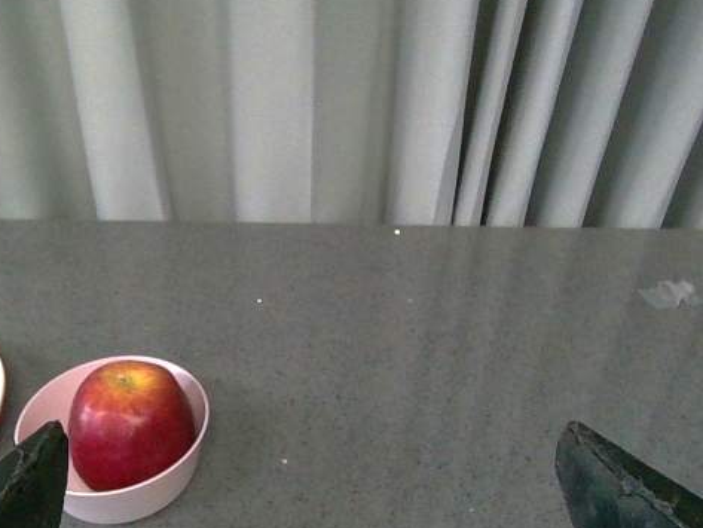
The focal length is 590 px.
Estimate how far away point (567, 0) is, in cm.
54.0
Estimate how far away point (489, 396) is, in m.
0.46
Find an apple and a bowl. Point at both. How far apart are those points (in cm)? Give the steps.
Apple: pixel (133, 417), depth ≈ 34.8 cm
Bowl: pixel (122, 506), depth ≈ 34.9 cm
Gap across the image ≈ 5.4 cm
Depth gap = 34.9 - 34.8 = 0.1 cm
Straight-line distance = √(gap across the image² + depth gap²) = √(5.4² + 0.1²) = 5.4 cm
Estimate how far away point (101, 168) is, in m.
0.71
